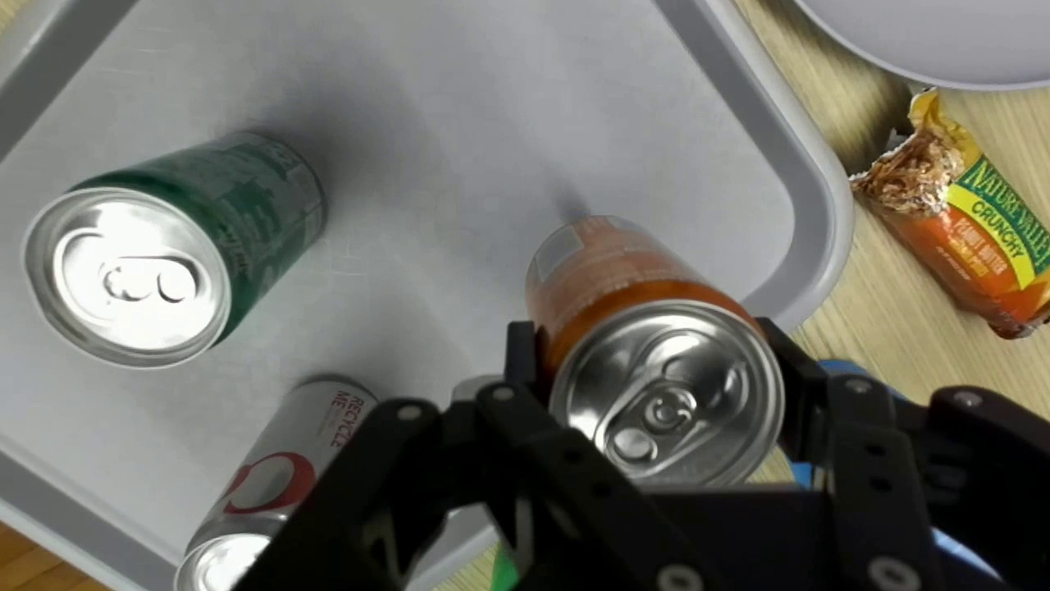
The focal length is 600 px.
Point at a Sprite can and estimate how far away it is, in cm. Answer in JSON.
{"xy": [270, 205], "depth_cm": 20.1}
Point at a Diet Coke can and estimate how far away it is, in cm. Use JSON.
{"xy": [287, 477], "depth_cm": 22.5}
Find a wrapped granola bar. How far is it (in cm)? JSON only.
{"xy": [977, 221], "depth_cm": 25.4}
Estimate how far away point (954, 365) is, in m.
0.312
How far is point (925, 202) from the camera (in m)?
0.251
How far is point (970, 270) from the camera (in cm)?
26.3
